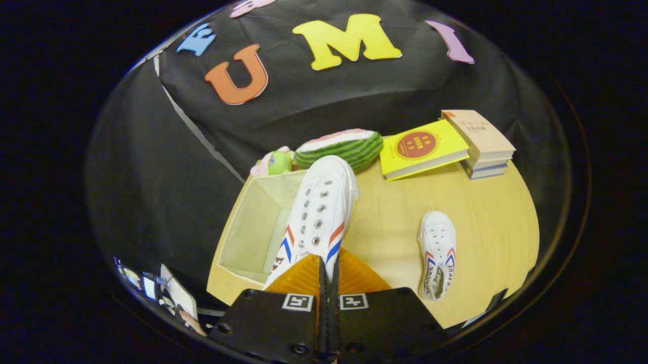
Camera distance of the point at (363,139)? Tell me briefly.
The depth is 0.452 m.
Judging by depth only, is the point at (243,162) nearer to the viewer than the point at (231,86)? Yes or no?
No.
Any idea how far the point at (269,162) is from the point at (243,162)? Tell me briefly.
Approximately 0.469 m.
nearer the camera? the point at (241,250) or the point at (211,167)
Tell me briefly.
The nearer one is the point at (241,250).
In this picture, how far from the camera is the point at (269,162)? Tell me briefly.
About 0.564 m.
